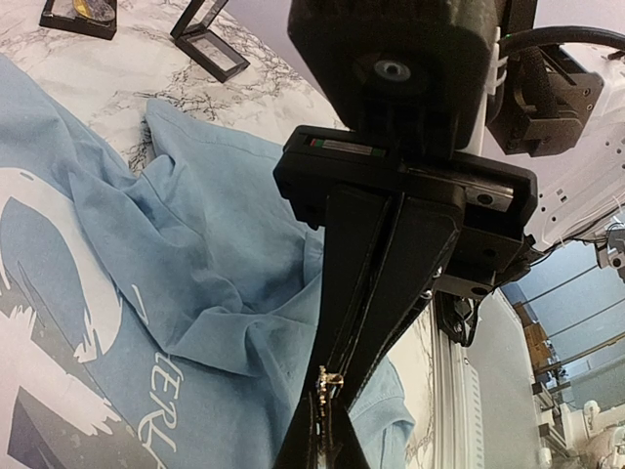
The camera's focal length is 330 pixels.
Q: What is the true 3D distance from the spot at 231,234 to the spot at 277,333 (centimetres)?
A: Approx. 7.3 cm.
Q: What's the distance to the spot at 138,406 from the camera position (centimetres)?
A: Approx. 11.7 cm.
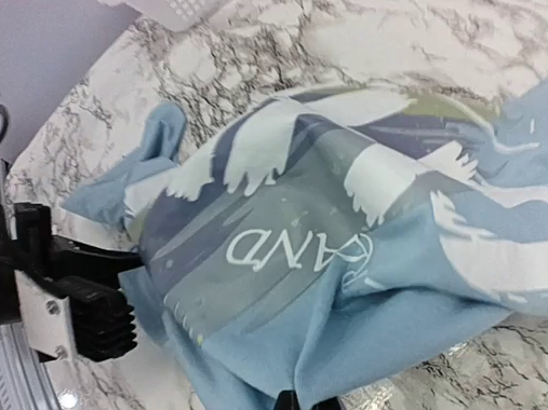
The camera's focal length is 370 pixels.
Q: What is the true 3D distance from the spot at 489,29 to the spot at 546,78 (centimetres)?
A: Approx. 7.0 cm.
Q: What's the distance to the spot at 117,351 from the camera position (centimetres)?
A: Approx. 16.6 cm.
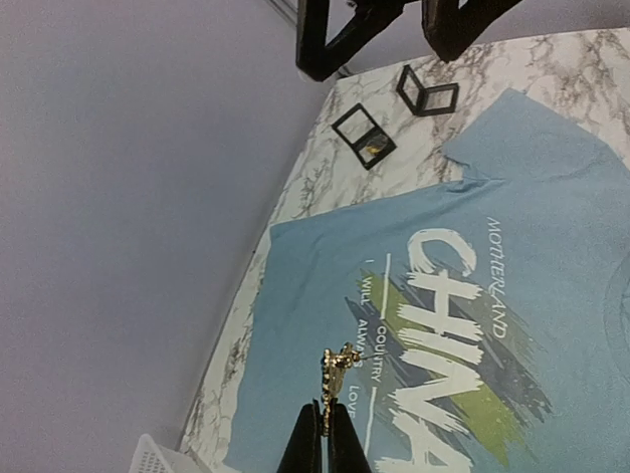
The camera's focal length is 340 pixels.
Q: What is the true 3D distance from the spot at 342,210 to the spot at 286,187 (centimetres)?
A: Approx. 19.9 cm.
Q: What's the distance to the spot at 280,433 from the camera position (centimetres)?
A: Approx. 45.2 cm.
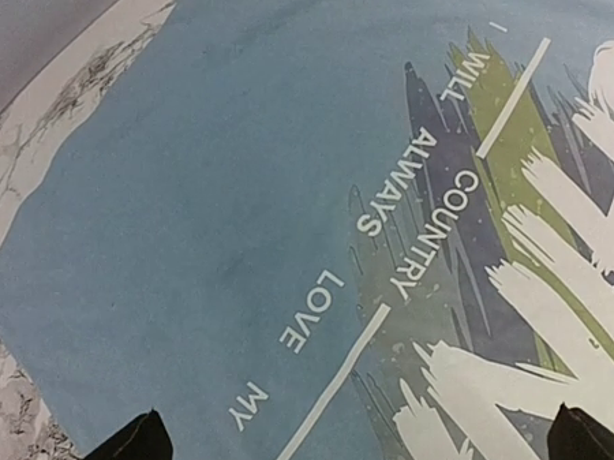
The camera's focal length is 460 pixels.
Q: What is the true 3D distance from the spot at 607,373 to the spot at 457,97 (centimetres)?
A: Approx. 16.7 cm.
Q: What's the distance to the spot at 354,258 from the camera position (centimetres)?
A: Approx. 23.0 cm.
